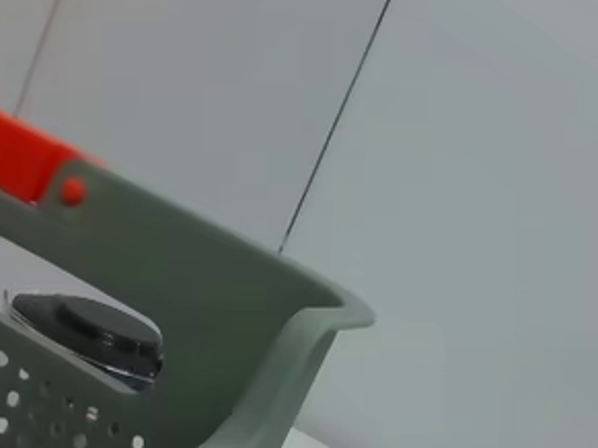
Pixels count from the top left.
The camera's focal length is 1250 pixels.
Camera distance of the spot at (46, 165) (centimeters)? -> 42.4
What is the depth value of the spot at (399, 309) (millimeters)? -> 923
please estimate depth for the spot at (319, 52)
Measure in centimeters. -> 94.9
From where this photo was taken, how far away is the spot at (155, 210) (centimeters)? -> 40.4
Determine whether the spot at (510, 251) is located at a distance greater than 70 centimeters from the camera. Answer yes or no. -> yes
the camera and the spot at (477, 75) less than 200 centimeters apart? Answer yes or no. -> yes
